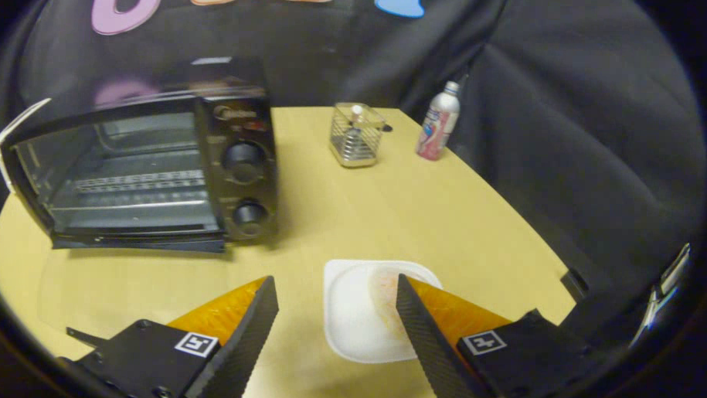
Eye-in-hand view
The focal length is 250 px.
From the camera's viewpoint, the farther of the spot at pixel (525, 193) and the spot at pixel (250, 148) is the spot at pixel (525, 193).
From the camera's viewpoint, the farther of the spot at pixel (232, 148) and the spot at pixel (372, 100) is the spot at pixel (372, 100).
